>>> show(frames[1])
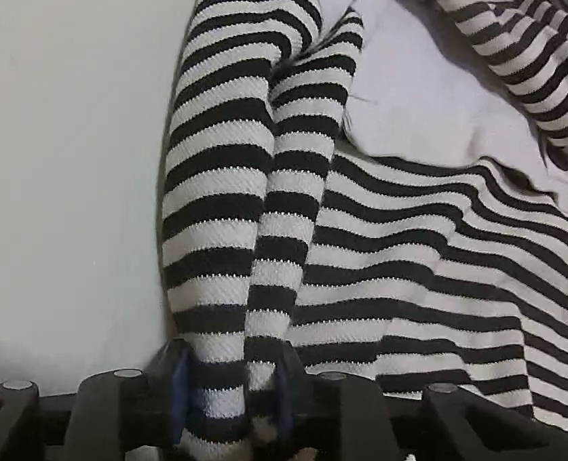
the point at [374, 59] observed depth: 237 mm
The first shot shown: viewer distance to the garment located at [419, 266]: 198 mm
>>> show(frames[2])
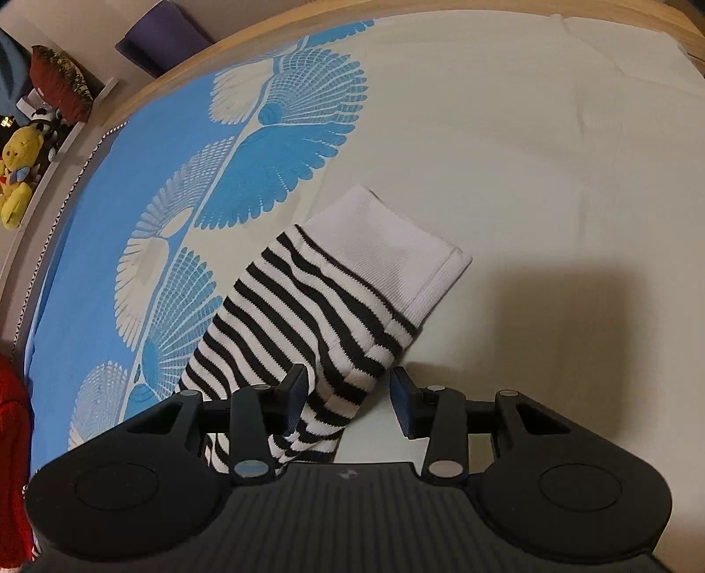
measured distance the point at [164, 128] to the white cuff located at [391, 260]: 528 mm
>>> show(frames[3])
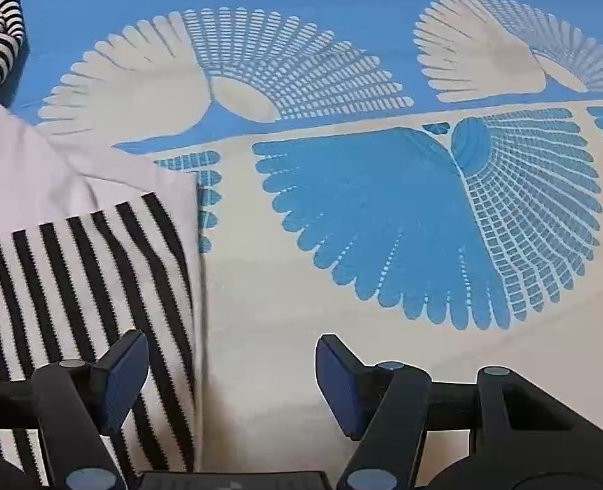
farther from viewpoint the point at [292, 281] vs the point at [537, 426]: the point at [292, 281]
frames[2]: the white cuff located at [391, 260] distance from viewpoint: 194 mm
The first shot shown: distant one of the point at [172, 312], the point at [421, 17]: the point at [421, 17]
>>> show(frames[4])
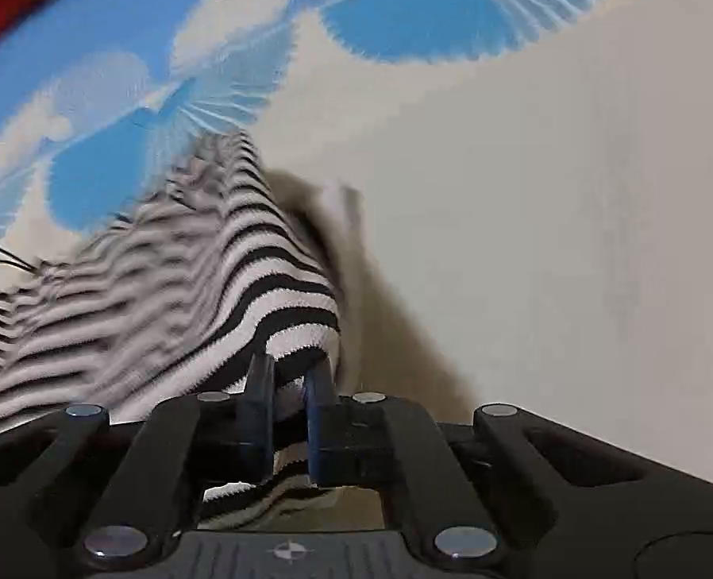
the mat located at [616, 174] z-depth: 266 mm
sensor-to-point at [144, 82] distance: 496 mm
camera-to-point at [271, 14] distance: 465 mm
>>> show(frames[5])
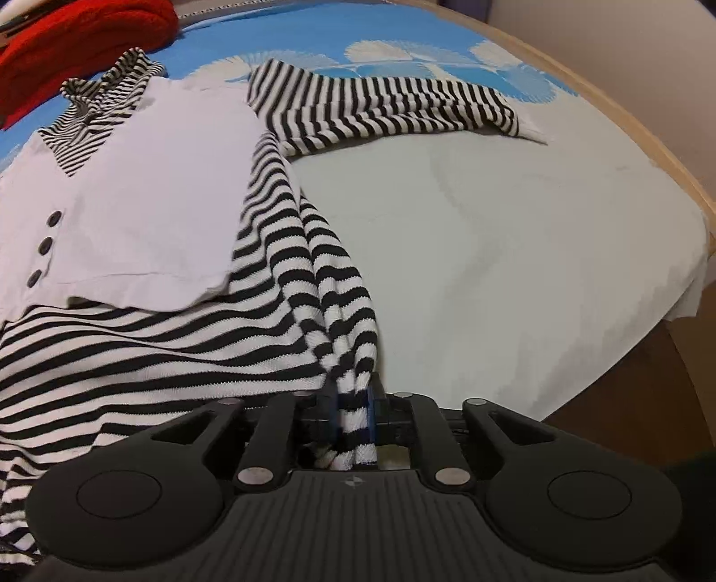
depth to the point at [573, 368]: 184 mm
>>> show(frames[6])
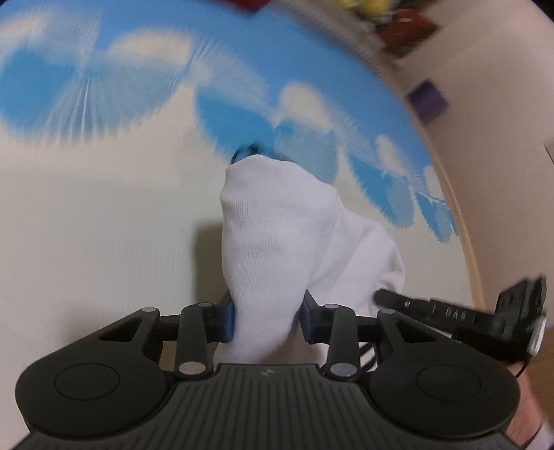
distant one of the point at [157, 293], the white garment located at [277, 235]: the point at [157, 293]
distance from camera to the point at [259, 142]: 310 mm
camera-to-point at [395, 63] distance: 1070 mm
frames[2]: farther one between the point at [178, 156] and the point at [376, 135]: the point at [178, 156]
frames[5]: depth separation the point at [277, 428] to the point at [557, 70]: 440 mm
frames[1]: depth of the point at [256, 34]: 174 mm
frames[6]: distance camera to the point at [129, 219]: 180 mm
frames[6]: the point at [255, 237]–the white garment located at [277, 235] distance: 11 mm
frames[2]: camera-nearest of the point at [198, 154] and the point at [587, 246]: the point at [587, 246]
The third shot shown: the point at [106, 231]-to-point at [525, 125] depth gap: 92 mm
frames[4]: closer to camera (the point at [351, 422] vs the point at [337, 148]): the point at [351, 422]
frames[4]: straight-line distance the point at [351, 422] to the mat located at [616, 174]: 223 mm
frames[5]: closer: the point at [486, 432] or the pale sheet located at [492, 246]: the point at [486, 432]
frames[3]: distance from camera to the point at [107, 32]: 344 mm
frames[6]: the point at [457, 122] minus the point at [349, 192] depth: 595 mm
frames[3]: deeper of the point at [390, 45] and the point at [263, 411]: the point at [390, 45]
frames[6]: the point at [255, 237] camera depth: 127 mm
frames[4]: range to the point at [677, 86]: 273 mm
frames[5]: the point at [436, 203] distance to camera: 261 mm
